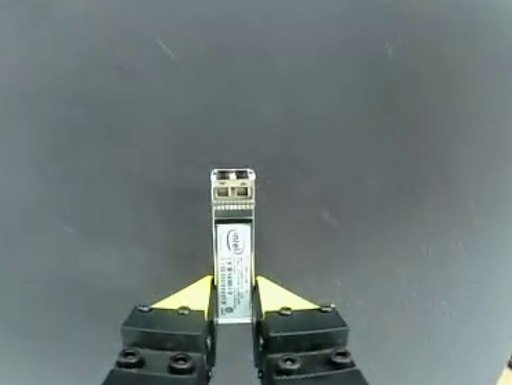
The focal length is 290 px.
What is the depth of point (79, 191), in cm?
11.4
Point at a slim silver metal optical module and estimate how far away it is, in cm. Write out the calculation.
Position in the image: (234, 184)
Edge pixels: (213, 245), (252, 245)
Apparent size = 252 - 213 = 39 px
Physical size ≈ 1.3 cm
Distance from the camera = focal length * physical size / apparent size = 290 * 1.3 / 39 = 9.7 cm
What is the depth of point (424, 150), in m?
0.104
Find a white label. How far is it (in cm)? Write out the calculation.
Position in the image: (234, 236)
Edge pixels: (216, 272), (251, 272)
Apparent size = 251 - 216 = 35 px
Physical size ≈ 1.2 cm
Distance from the camera = focal length * physical size / apparent size = 290 * 1.2 / 35 = 9.9 cm
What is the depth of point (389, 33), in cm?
10.7
